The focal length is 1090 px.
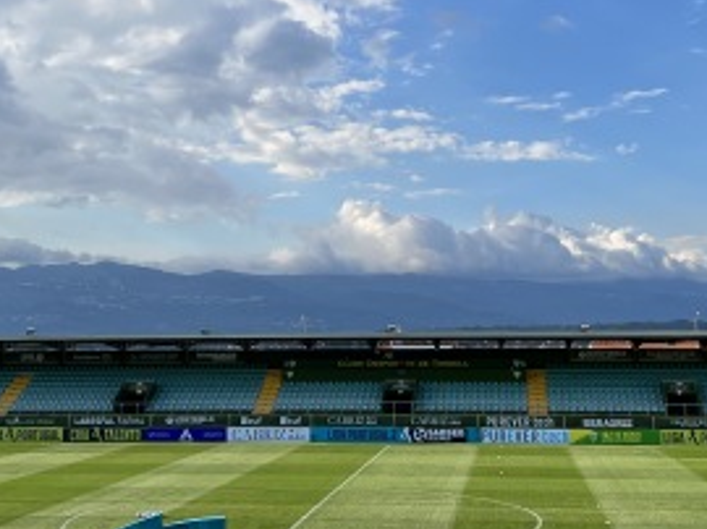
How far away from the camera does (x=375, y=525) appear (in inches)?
1254

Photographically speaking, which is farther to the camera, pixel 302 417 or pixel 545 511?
pixel 302 417

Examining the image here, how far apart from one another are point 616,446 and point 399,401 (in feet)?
46.8

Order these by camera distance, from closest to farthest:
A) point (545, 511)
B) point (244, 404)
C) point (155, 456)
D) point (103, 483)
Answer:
point (545, 511)
point (103, 483)
point (155, 456)
point (244, 404)

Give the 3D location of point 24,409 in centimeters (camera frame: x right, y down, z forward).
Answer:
(-2002, 890, 6662)

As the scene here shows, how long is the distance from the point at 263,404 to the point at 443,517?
33.3 meters

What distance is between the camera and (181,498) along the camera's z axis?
37401 millimetres

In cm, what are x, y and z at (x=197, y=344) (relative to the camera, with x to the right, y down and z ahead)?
(-1008, 522, 7071)

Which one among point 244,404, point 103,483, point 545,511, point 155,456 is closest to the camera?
point 545,511

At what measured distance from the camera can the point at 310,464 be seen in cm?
4858

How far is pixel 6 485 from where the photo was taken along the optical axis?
41325mm

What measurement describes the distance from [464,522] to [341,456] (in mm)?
20319

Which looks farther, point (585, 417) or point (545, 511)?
point (585, 417)

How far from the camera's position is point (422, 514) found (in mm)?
33720

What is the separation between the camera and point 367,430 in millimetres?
59811

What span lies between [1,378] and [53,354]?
4.04 m

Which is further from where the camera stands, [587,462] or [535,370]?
[535,370]

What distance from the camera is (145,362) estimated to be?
238ft

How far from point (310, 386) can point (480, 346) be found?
463 inches

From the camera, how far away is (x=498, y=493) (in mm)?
38507

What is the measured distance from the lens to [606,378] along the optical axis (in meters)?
67.4

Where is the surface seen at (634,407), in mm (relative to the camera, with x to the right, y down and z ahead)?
(16365, 8335, 63269)

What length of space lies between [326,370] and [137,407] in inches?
479
